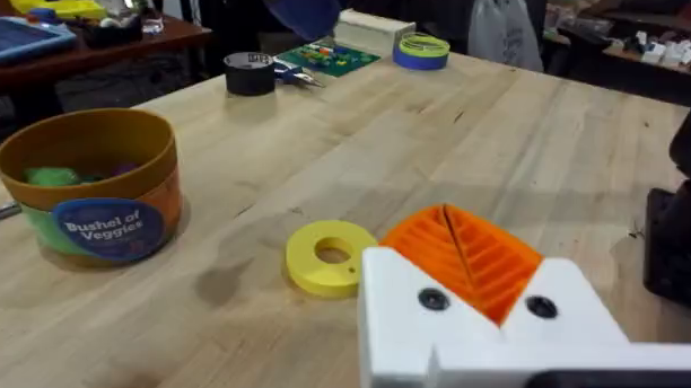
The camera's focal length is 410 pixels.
**Question:** Checking: how far is the spot at (88, 309) from the spot at (347, 35)?
(A) 123cm
(B) 86cm
**Answer:** B

**Question:** Checking: how far is the spot at (427, 176) from the spot at (128, 73)?
(A) 370cm
(B) 762cm
**Answer:** A

**Question:** Checking: how far is the spot at (125, 283) from the spot at (569, 68)?
(A) 184cm
(B) 124cm
(C) 84cm
(D) 57cm
**Answer:** A

**Question:** Which sits closer to the camera, the spot at (427, 176) or the spot at (347, 35), in this frame?
(A) the spot at (347, 35)
(B) the spot at (427, 176)
**Answer:** B

**Question:** Ranking the spot at (569, 68) and the spot at (88, 309) by distance from the camera, which comes out farther?
(A) the spot at (88, 309)
(B) the spot at (569, 68)
**Answer:** B

**Question:** Is it the case that the spot at (125, 283) lies farther from the camera than the spot at (569, 14)?
(A) No
(B) Yes
**Answer:** A

**Question:** What distance separates the spot at (128, 73) from the camera?
(A) 715cm
(B) 172cm
(C) 351cm
(D) 84cm
**Answer:** C

